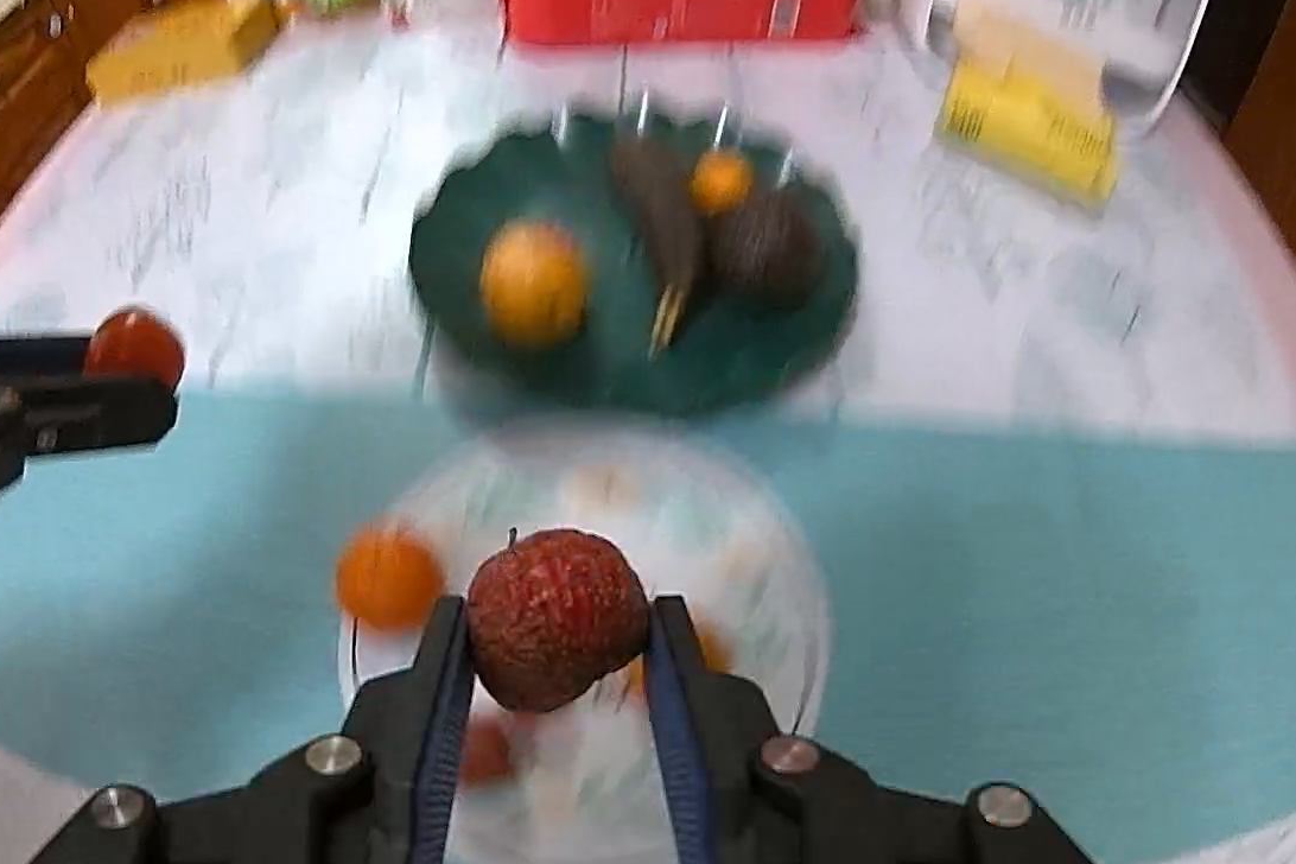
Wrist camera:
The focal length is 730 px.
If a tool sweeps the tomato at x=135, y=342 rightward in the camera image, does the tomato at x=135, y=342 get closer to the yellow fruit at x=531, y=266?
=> yes
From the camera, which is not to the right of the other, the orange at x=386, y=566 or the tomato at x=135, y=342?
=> the tomato
